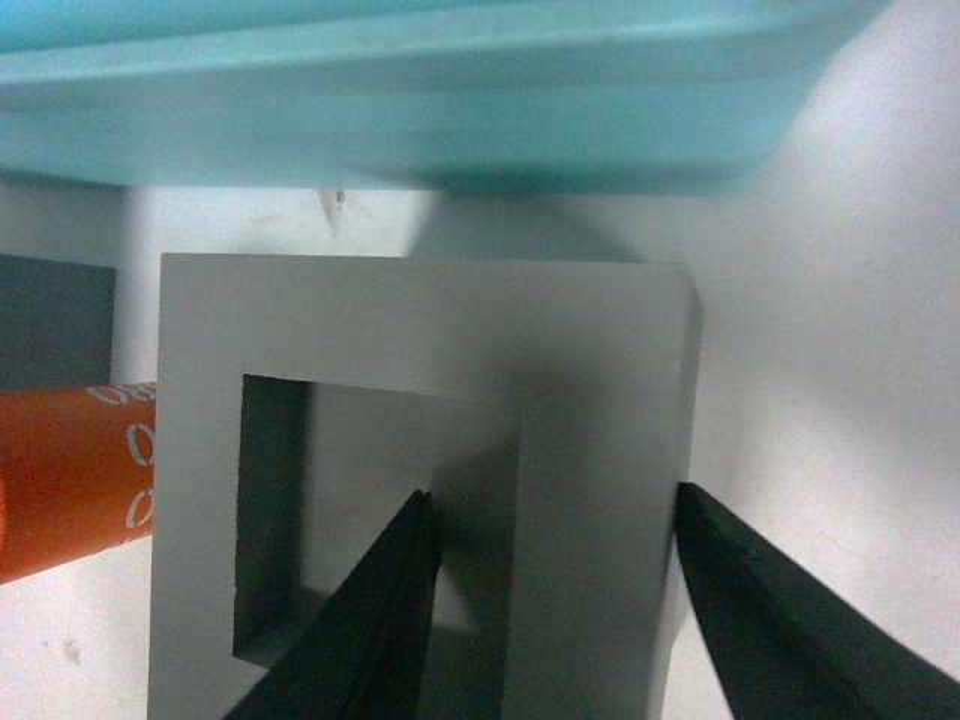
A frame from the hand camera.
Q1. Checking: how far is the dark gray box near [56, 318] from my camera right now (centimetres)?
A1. Around 20.9 centimetres

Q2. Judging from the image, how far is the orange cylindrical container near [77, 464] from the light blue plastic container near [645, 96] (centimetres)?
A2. Around 14.8 centimetres

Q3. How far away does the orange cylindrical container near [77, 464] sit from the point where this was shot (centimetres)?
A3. Around 14.3 centimetres

